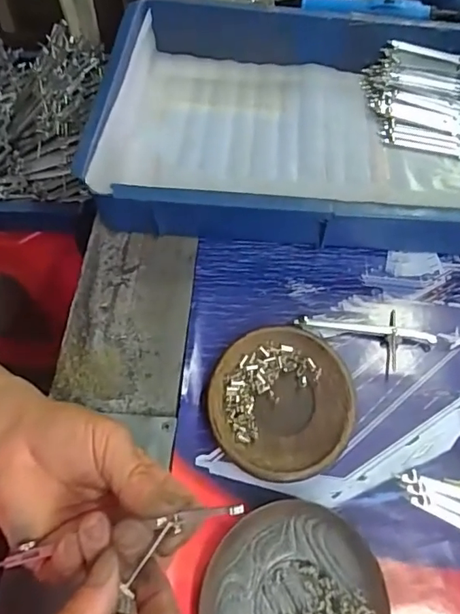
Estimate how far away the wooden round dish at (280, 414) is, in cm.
39.3
